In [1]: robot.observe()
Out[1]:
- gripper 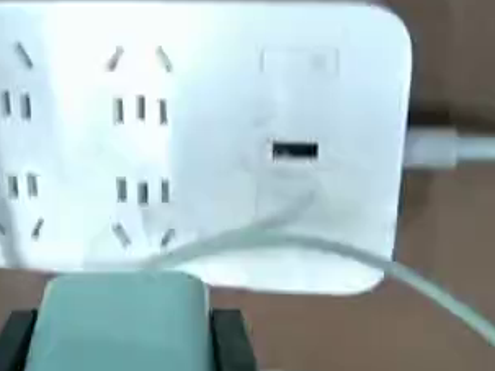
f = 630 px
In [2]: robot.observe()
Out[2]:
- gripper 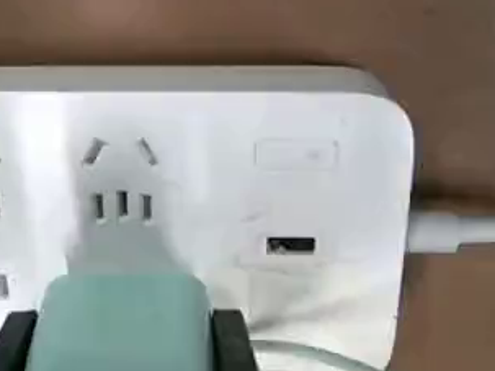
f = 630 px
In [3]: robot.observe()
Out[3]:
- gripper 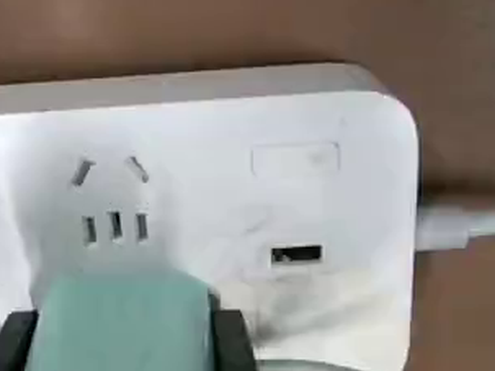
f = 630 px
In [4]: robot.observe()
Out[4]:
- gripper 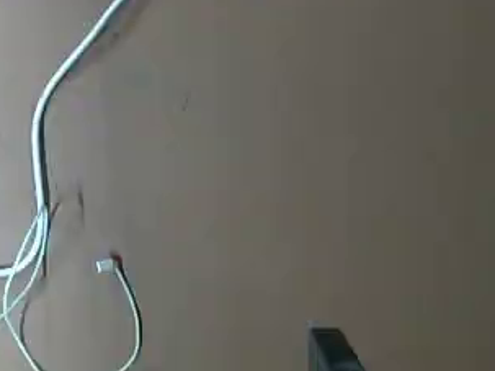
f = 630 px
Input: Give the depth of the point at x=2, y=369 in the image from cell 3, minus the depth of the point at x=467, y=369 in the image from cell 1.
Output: -12.1 centimeters.
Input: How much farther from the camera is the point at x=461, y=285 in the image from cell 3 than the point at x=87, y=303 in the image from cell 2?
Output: 6.3 centimeters.
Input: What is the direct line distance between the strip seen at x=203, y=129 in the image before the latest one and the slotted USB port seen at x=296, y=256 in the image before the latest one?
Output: 4.0 centimeters.
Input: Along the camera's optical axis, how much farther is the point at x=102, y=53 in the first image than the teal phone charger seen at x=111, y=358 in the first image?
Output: 3.7 centimeters.
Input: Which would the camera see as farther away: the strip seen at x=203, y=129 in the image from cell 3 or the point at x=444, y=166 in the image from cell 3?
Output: The point at x=444, y=166 in the image from cell 3.
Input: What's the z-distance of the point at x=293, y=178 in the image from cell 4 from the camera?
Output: 64.6 centimeters.
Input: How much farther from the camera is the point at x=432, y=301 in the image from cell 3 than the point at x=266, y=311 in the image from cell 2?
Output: 3.0 centimeters.
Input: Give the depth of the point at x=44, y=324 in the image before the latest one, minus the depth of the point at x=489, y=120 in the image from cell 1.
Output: -6.3 centimeters.
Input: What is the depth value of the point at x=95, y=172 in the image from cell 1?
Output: 18.5 centimeters.
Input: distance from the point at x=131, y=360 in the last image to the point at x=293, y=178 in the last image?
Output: 25.0 centimeters.
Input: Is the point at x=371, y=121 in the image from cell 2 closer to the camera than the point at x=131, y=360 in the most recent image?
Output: Yes.
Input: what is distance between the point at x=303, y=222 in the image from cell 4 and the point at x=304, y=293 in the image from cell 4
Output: 7.2 centimeters.
